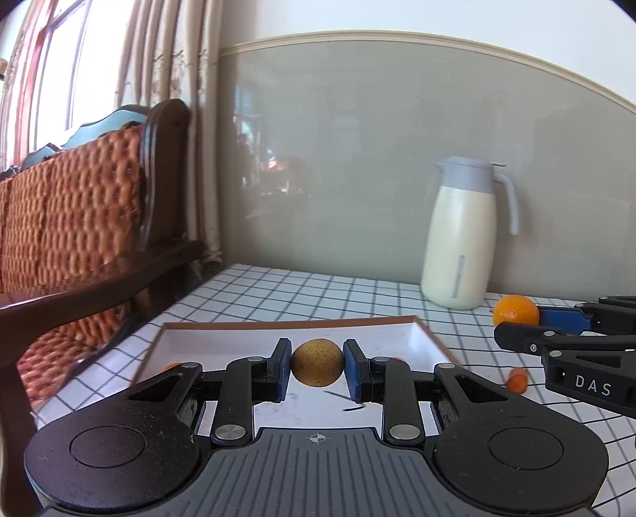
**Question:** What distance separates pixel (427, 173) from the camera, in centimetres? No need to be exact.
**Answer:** Somewhere near 58 cm.

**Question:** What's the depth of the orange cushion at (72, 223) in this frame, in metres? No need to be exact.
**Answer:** I'd estimate 0.57 m.

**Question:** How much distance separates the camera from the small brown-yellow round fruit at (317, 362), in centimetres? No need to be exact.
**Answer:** 13 cm.

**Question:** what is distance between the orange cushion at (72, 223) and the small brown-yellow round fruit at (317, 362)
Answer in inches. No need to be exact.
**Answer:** Estimated: 32 in.

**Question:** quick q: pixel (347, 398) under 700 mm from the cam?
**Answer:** Yes

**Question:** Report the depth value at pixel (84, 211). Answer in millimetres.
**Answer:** That's 558 mm.

